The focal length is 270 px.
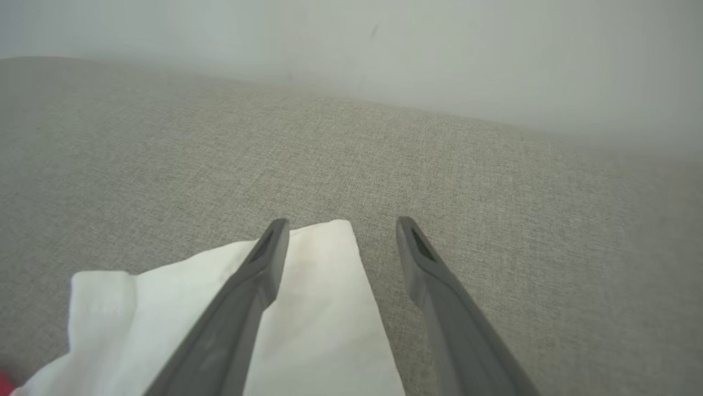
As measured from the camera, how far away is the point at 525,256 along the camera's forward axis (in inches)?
4.62

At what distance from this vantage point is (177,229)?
137mm

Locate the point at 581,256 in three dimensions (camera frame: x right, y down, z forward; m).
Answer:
(0.102, 0.017, 0.116)

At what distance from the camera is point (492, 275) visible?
0.371ft

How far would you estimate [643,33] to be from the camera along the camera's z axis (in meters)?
0.21

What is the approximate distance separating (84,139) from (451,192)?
261 millimetres

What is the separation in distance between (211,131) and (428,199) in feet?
0.51

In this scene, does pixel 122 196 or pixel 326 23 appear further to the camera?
pixel 326 23

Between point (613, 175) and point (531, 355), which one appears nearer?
point (531, 355)

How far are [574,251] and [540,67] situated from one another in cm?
24.3

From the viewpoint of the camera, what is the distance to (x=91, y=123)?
0.20 m

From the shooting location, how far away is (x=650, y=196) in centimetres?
13.5

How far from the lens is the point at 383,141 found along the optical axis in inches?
6.64

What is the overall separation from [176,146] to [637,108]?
42.4cm

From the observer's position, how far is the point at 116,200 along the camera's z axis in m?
0.15

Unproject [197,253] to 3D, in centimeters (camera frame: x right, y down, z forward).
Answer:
(-7.5, 1.7, 12.9)

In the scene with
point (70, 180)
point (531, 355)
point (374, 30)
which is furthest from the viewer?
point (374, 30)
